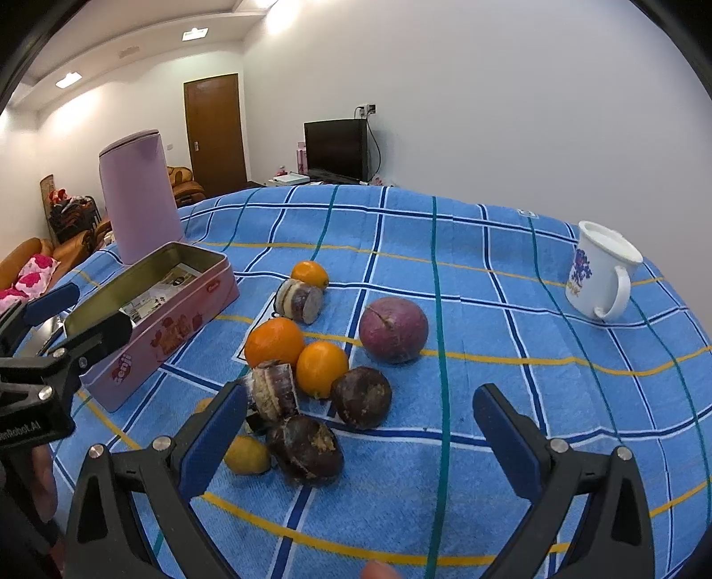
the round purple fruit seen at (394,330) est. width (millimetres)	50
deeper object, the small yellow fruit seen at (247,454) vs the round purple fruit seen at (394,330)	round purple fruit
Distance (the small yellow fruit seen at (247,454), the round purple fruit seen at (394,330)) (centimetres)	12.2
